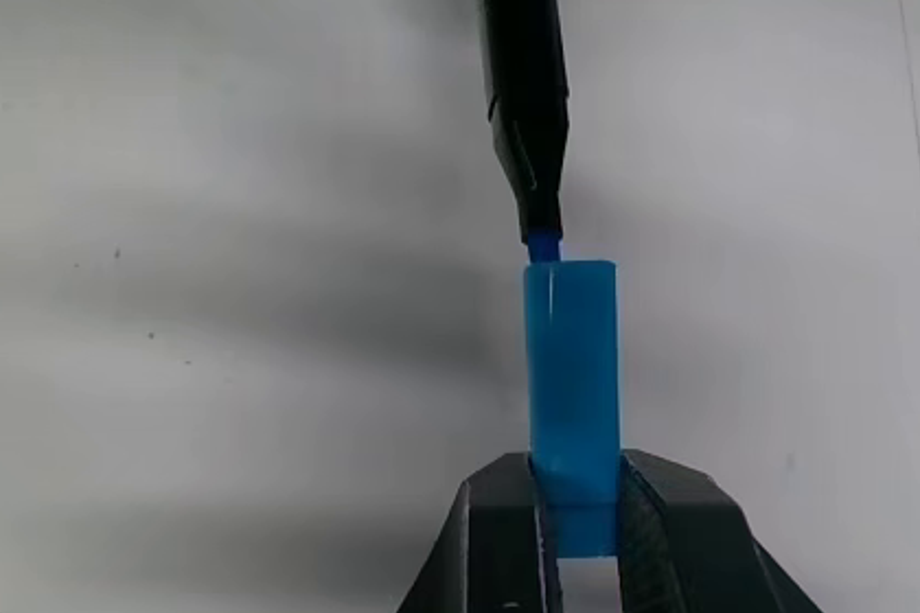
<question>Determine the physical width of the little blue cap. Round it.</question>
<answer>roughly 1 cm</answer>
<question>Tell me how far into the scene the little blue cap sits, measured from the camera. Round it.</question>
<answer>roughly 10 cm</answer>
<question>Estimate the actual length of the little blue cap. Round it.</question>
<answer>roughly 3 cm</answer>
